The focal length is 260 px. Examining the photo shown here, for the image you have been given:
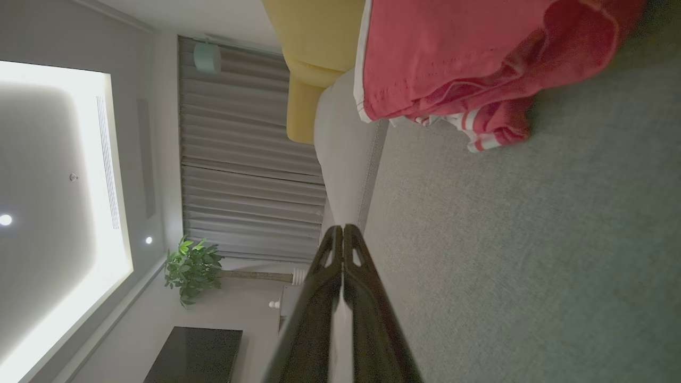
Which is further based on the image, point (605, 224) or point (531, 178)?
point (531, 178)

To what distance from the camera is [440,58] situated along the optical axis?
137mm

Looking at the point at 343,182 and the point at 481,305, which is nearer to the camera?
the point at 481,305

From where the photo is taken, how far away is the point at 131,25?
2.52m

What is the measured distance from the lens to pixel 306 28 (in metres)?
0.72

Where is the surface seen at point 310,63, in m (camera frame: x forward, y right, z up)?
(1.351, -0.159, 0.775)

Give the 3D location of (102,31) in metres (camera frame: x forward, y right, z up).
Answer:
(2.182, -2.095, 1.600)

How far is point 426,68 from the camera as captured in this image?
14.4 centimetres

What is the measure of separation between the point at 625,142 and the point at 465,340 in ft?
0.42

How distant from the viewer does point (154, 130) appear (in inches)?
127.00

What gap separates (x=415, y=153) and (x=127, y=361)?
3251 mm

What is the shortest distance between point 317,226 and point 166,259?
2.23 metres

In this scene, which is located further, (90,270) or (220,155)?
(220,155)

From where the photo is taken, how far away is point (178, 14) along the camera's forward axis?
6.667ft

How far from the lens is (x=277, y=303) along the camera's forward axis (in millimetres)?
3155

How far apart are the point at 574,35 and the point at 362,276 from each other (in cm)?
11.8

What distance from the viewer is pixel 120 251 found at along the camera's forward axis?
9.322 feet
